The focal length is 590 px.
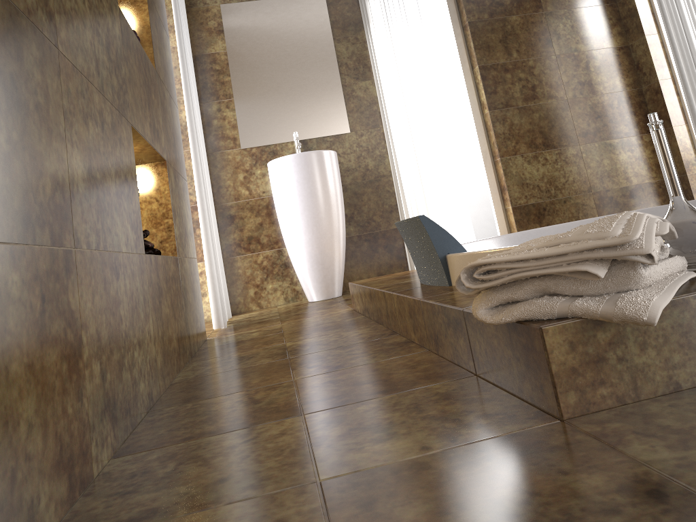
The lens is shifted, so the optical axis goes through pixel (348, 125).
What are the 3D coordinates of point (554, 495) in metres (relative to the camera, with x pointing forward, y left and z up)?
(0.59, -0.21, -0.37)

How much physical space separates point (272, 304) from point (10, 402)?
10.7 feet

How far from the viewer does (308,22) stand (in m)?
4.30

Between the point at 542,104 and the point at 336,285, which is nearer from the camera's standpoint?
the point at 336,285

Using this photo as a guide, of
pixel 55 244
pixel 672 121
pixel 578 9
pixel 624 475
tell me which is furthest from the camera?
pixel 578 9

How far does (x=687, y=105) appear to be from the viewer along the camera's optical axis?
403 cm

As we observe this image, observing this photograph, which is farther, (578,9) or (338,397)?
(578,9)

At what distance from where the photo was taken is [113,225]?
1.26 m

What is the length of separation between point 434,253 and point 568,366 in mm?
873

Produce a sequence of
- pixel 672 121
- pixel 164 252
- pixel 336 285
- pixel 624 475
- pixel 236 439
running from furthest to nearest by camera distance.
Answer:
pixel 672 121 → pixel 336 285 → pixel 164 252 → pixel 236 439 → pixel 624 475

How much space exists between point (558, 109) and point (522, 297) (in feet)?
12.4

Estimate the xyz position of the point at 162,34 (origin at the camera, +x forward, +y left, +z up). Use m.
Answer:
(2.63, 0.83, 0.41)

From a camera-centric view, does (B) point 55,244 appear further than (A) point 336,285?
No

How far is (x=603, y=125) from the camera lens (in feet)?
14.6

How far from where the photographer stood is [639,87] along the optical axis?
179 inches

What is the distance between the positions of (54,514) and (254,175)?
327 cm

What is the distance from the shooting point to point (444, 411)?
3.04 ft

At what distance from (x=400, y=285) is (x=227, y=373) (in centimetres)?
66

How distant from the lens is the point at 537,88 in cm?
443

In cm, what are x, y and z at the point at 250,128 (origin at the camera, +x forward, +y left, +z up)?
(407, 68, -2)

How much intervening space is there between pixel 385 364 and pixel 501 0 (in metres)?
3.71

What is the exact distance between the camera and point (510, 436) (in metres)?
0.77

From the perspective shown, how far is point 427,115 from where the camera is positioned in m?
4.22
